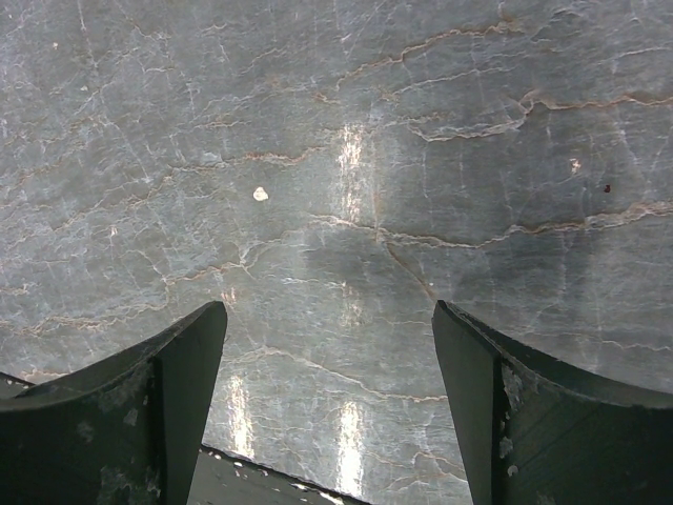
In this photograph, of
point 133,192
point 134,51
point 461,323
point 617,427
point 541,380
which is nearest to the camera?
point 617,427

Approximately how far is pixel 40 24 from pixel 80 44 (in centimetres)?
2.8

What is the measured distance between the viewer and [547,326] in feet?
0.491

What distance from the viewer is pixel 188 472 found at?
11.0 cm

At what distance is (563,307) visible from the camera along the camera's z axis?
0.146 metres

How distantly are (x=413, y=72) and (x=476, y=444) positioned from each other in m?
0.121

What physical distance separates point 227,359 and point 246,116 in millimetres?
122

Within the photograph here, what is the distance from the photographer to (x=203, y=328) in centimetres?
12.3

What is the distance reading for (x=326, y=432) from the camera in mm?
202

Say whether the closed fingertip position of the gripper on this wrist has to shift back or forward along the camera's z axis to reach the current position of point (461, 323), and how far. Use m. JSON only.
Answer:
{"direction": "back", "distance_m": 0.031}

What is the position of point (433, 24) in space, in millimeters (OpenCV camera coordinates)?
(34, -78, 139)

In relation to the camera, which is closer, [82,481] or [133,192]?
[82,481]

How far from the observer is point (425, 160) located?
0.151 meters

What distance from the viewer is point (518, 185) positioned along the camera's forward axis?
0.142 meters

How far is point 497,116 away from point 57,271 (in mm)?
261

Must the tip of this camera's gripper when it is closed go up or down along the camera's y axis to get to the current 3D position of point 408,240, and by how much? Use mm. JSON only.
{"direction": "up", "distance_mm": 26}

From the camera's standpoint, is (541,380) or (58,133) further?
(58,133)

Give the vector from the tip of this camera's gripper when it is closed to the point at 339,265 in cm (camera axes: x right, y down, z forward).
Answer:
(0.4, -1.5, 2.7)

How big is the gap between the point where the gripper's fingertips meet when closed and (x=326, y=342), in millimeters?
44

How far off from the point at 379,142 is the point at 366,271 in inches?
2.06

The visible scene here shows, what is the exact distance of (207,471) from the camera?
24.3 centimetres

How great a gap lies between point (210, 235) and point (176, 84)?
7.0 cm

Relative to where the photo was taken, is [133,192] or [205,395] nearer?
[205,395]

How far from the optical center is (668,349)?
137 millimetres

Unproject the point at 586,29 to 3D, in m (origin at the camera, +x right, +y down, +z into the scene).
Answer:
(0.076, -0.068, 0.123)

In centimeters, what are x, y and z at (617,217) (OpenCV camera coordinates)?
(9.2, -1.2, 13.3)

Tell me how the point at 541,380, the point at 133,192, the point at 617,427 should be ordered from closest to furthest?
the point at 617,427 → the point at 541,380 → the point at 133,192
